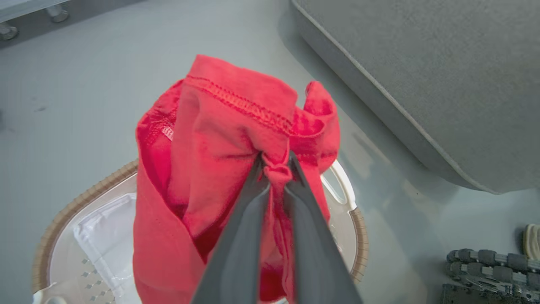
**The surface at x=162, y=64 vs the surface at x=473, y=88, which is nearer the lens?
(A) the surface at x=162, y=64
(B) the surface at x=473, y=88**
B

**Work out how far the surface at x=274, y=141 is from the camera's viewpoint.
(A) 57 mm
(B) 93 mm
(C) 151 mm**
B

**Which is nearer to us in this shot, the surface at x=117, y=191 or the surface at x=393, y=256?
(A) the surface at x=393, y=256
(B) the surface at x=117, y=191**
B

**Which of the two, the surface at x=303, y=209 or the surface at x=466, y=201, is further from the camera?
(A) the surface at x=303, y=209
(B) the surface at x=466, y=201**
B

